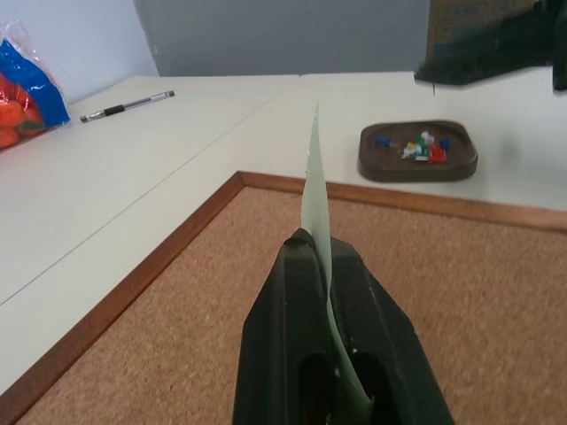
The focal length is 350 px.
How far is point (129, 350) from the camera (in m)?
0.168
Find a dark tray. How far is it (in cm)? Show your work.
Location: (381, 163)
Opposite edges: (359, 150), (476, 150)
Size in the image = 476 - 359 = 117 px
True size ~ 8.7 cm
Depth = focal length * true size / size in the image = 350 * 8.7 / 117 = 26.0 cm
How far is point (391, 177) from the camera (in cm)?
26.5
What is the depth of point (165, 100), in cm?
55.8
